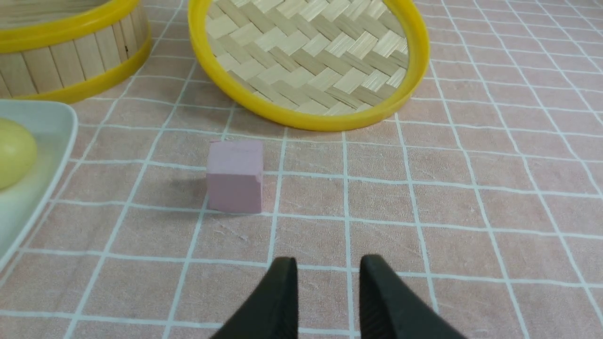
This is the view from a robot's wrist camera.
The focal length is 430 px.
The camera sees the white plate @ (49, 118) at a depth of 0.31 metres.
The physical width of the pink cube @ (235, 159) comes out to 0.03 metres.
